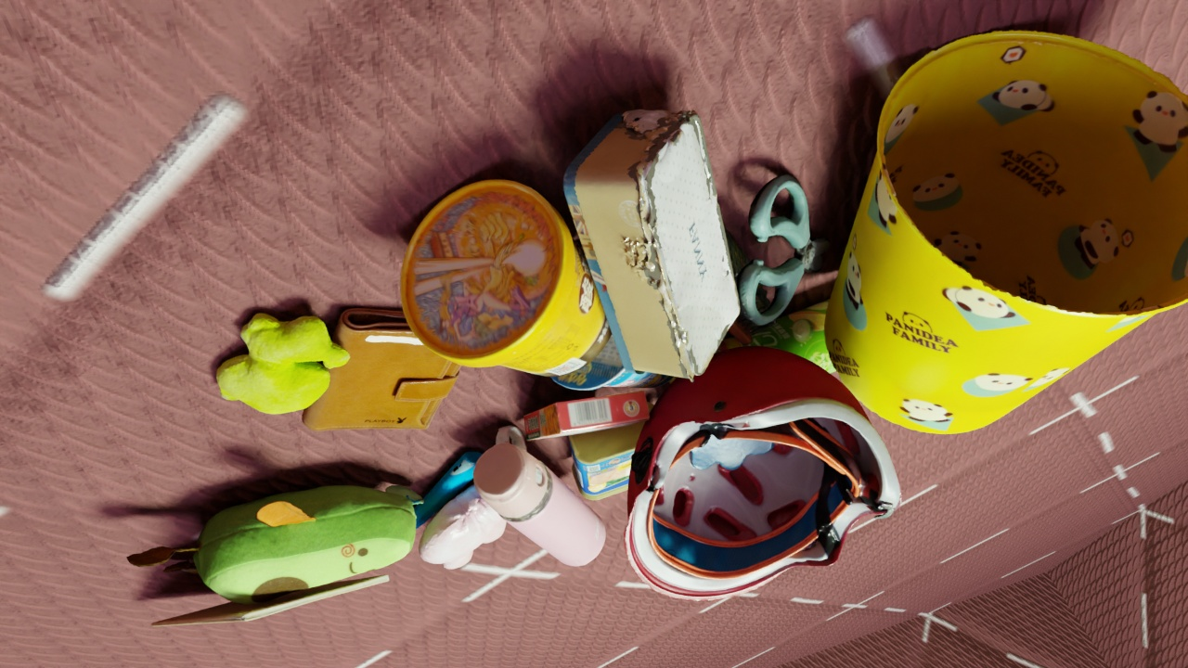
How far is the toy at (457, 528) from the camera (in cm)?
90.5
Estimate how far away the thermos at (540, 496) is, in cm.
86.0
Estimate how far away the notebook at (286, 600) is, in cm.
83.4
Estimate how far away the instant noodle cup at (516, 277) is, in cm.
57.2
